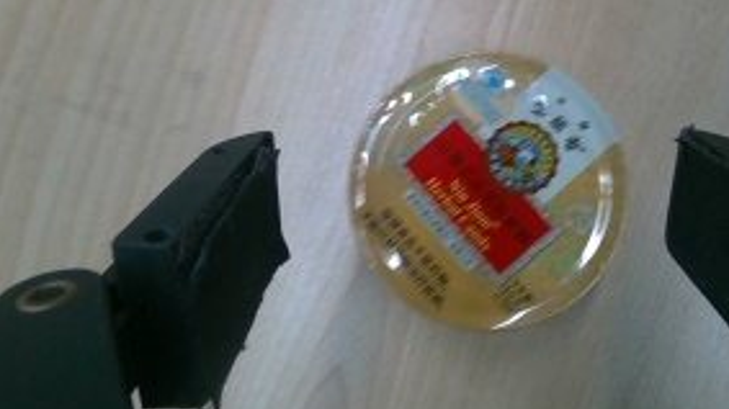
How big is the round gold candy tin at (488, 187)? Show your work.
Physical size ≈ 6.7 cm
Endpoints: (488, 55), (488, 327)
Size in the image = 327 - 55 = 272 px
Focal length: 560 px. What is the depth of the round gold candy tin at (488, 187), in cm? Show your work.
Distance from the camera = focal length × physical size / size in the image = 560 × 6.7 / 272 = 13.8 cm
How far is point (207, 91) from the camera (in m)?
0.167
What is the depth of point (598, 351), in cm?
15.5
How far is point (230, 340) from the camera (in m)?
0.079
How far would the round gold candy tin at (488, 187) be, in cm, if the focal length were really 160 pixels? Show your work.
Distance from the camera = focal length × physical size / size in the image = 160 × 6.7 / 272 = 3.9 cm
